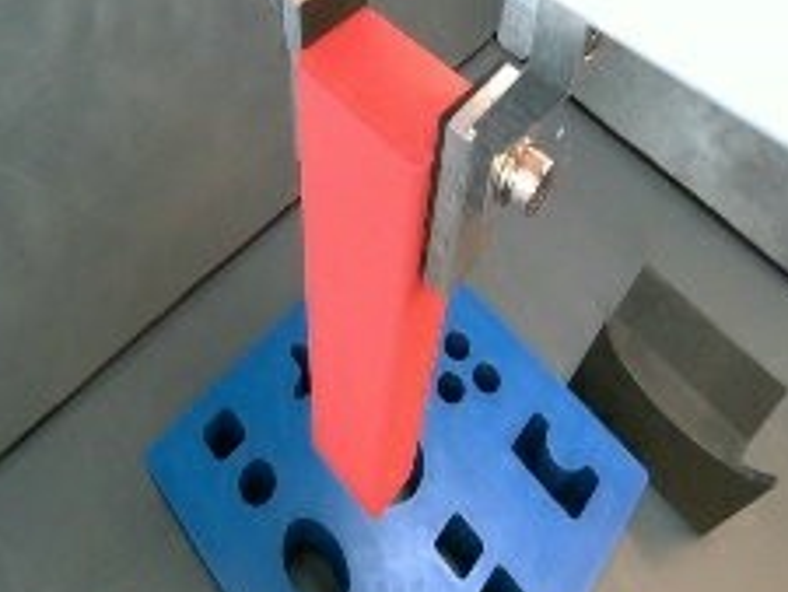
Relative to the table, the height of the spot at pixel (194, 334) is 0.0 in.
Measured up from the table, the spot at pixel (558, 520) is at 1.9 in.
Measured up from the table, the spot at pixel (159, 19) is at 4.6 in.
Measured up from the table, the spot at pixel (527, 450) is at 0.6 in.
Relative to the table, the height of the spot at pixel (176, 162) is 2.4 in.
